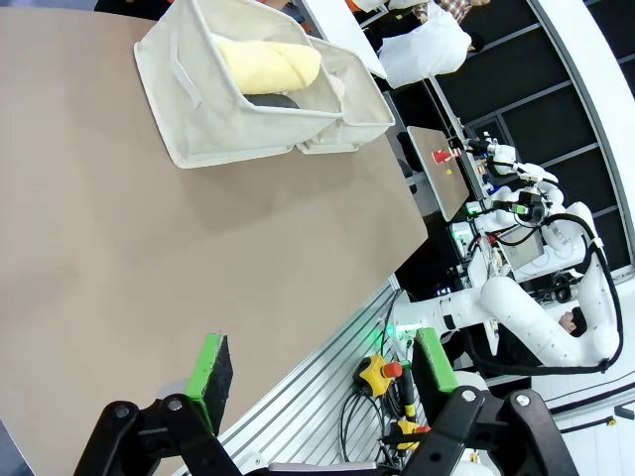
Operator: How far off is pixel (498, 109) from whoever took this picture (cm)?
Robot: Maybe 336.4 centimeters.
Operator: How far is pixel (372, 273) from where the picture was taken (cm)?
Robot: 75.8 centimeters.
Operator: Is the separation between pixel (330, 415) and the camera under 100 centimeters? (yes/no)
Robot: Yes
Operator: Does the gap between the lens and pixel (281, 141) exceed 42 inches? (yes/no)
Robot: No
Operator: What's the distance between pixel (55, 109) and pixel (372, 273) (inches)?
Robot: approx 25.5 inches
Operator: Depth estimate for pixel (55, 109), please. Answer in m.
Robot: Approximately 0.308 meters.
